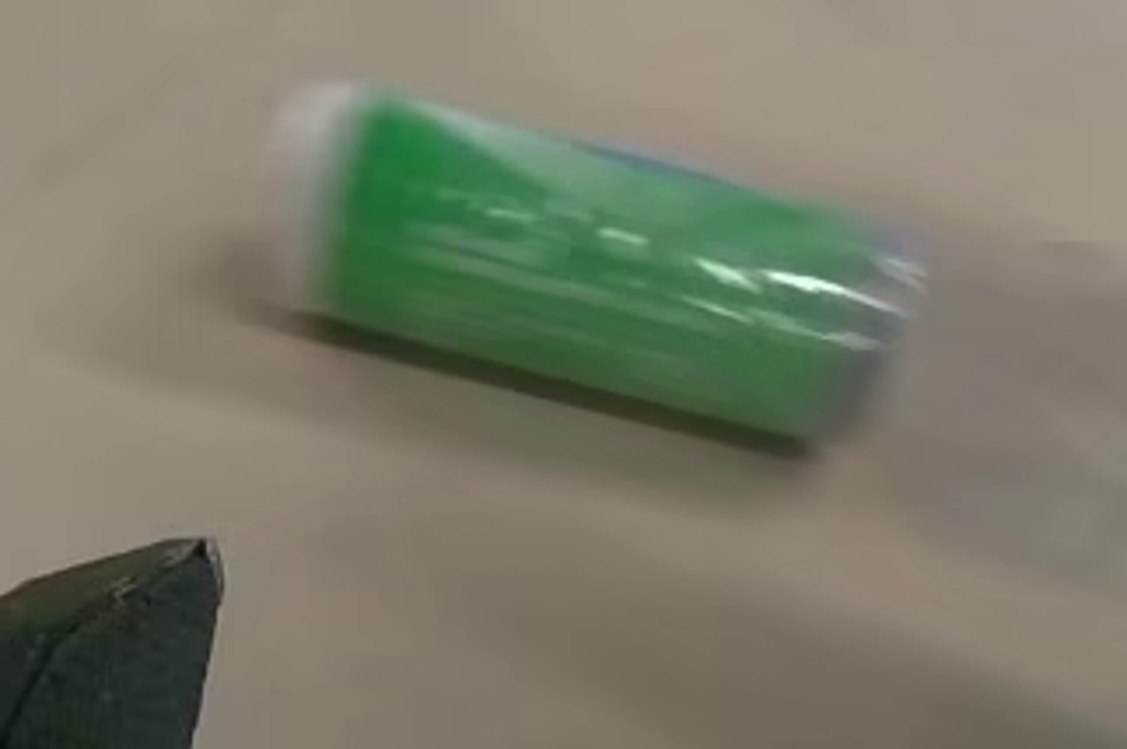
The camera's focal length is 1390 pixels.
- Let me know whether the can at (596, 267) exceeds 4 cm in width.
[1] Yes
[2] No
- 1
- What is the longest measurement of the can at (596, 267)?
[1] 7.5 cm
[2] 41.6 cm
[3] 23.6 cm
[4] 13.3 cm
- 4
